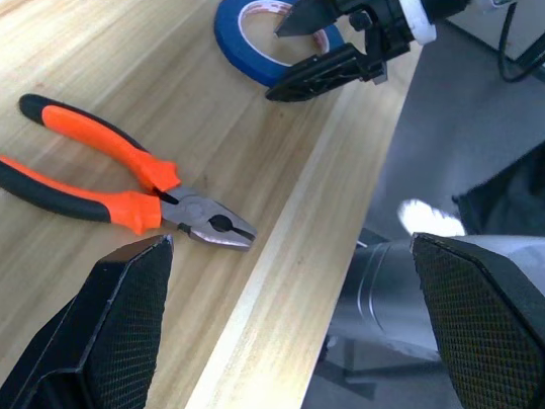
Which is the closer of the two, the surface at column 121, row 284 or the surface at column 354, row 121? Use a full sentence. -> Out of the surface at column 121, row 284 and the surface at column 354, row 121, closest to the camera is the surface at column 121, row 284.
Which is the closer of the two, the surface at column 129, row 218 or the surface at column 264, row 191? Use a full sentence. -> Out of the surface at column 129, row 218 and the surface at column 264, row 191, closest to the camera is the surface at column 129, row 218.
Which is the closer of the two, the surface at column 154, row 3 or the surface at column 150, row 130? Use a full sentence. -> Out of the surface at column 154, row 3 and the surface at column 150, row 130, closest to the camera is the surface at column 150, row 130.
Quick one: depth of the surface at column 330, row 202? Use a full sentence. -> From the viewpoint of this photo, the surface at column 330, row 202 is 28.8 cm away.
So how far is the surface at column 264, row 191 from the surface at column 330, row 202? Use a full sentence. -> A string stretched from the surface at column 264, row 191 to the surface at column 330, row 202 would measure 5.0 cm.
How far from the surface at column 154, row 3 is the surface at column 129, row 218? Use a full sentence. -> The surface at column 154, row 3 lies at a distance from the surface at column 129, row 218 of about 20.4 cm.
What is the true 3D distance from the surface at column 121, row 284 to the surface at column 150, row 130? Use a full sentence. -> The distance separating the surface at column 121, row 284 and the surface at column 150, row 130 is roughly 20.8 cm.
